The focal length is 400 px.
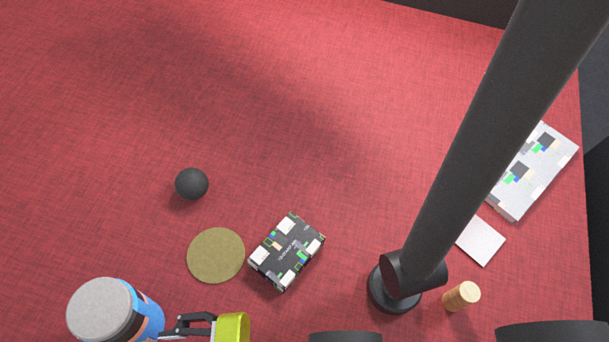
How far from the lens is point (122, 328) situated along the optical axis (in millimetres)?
456

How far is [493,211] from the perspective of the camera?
0.71m

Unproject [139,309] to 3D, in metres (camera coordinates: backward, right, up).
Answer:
(-0.482, -0.201, -0.169)

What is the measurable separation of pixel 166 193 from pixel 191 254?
0.12 metres

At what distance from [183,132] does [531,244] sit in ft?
2.17

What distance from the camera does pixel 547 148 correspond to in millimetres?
764

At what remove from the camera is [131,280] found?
2.032 ft

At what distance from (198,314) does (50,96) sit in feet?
1.93

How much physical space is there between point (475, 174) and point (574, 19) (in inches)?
5.49

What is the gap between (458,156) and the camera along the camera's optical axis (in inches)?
12.75

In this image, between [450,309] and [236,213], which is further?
[236,213]

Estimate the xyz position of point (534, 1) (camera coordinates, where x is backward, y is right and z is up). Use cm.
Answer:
(-21.8, 12.7, 9.4)

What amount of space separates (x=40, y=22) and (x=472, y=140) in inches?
38.27

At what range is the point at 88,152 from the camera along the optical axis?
72.7cm

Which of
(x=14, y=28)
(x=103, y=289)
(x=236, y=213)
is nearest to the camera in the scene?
(x=103, y=289)

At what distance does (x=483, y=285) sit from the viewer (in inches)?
25.40

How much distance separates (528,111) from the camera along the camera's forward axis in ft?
0.86

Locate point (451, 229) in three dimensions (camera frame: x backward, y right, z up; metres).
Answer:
(-0.392, 0.146, -0.058)

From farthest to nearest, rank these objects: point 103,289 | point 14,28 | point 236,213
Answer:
point 14,28 > point 236,213 > point 103,289

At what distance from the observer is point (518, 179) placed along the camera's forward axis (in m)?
0.73

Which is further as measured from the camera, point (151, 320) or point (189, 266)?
point (189, 266)

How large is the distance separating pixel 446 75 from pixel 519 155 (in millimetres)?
234

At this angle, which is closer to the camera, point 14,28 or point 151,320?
point 151,320
